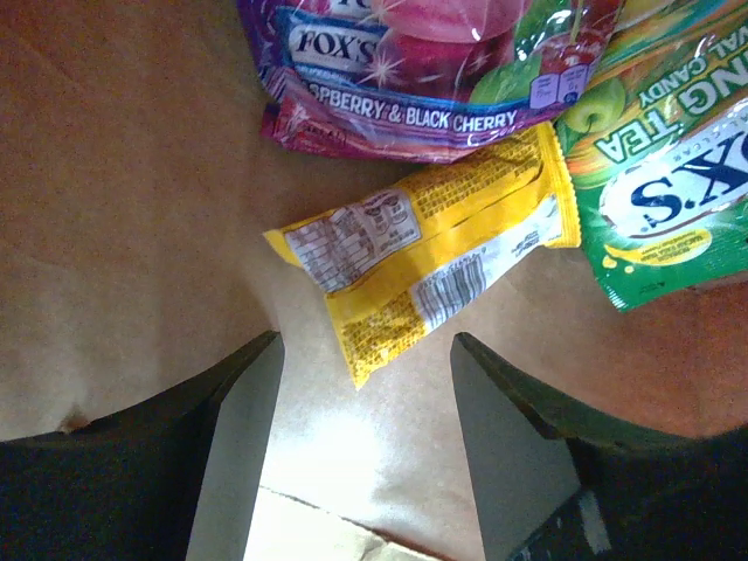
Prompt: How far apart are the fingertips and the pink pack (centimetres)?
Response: Around 8.3 centimeters.

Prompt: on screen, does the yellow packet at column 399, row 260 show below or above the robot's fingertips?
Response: Above.

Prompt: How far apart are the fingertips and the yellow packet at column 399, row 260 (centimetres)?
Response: Around 3.1 centimeters.

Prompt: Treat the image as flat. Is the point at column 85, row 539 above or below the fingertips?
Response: Below.

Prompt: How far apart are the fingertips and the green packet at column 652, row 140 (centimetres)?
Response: Around 12.0 centimeters.

